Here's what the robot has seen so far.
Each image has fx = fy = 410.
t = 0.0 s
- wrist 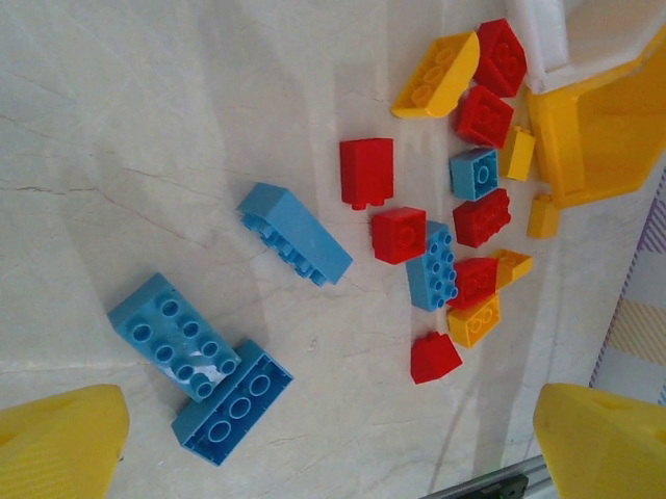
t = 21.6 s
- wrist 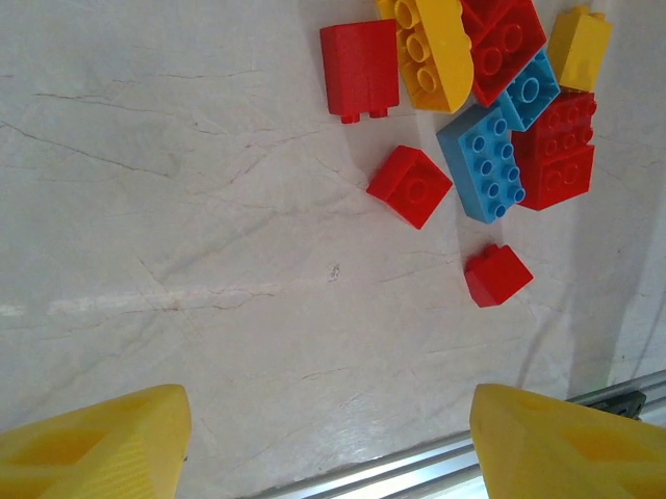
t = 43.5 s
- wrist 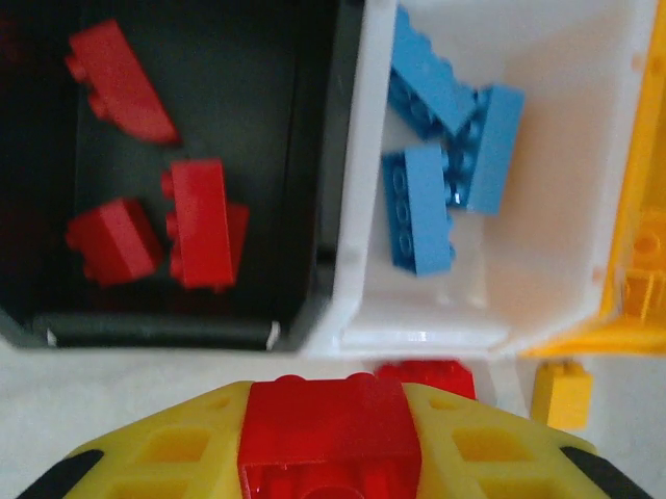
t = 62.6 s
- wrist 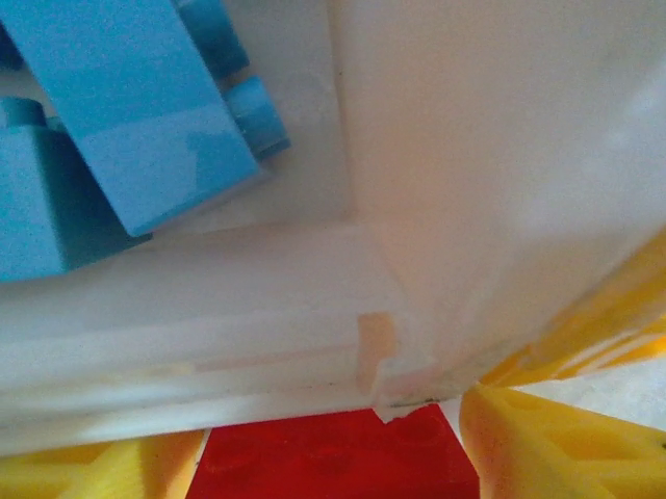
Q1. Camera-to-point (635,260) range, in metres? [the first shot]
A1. About 0.68 metres from the camera.

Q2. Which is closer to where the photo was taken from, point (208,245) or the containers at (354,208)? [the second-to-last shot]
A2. It's the containers at (354,208).

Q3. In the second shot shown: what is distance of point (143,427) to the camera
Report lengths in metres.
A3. It's roughly 0.07 metres from the lens.

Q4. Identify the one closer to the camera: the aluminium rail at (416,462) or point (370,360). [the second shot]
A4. Point (370,360) is nearer the lens.

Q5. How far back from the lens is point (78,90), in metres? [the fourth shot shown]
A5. Its depth is about 0.05 metres.

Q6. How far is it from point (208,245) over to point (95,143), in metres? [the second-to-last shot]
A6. I get 0.08 metres.

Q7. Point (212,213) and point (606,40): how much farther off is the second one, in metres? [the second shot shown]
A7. Point (606,40) is 0.04 metres farther back.

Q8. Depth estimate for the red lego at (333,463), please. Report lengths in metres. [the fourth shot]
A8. About 0.07 metres.

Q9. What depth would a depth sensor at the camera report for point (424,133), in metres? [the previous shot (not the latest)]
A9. Estimated at 0.22 metres.

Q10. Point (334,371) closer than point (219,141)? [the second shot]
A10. Nope.

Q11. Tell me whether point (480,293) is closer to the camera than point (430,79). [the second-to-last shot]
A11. Nope.

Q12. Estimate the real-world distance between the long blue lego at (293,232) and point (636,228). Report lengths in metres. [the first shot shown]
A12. Roughly 0.63 metres in a straight line.

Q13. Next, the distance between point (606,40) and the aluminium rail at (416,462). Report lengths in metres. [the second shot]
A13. My estimate is 0.34 metres.

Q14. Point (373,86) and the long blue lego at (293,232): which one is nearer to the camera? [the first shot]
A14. The long blue lego at (293,232) sits closer.

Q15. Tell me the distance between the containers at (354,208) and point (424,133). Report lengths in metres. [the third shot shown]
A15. Around 0.10 metres.

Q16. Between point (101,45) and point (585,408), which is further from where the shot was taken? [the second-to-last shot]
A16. Point (585,408) is more distant.

